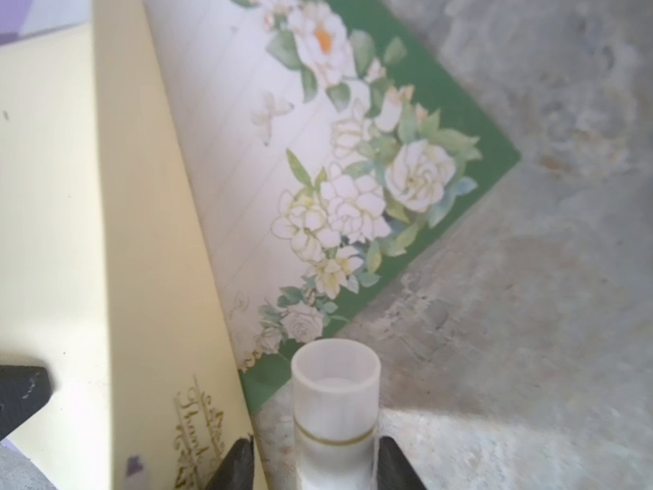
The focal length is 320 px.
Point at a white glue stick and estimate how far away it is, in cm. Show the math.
Position in the image: (341, 446)
Endpoints: (295, 438), (374, 438)
Size in pixels = 374 - 295 = 79 px
Real size ≈ 2.2 cm
Depth = focal length · real size / size in pixels = 320 · 2.2 / 79 = 8.9 cm
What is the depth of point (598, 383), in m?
0.090
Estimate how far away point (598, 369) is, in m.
0.088
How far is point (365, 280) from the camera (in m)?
0.096
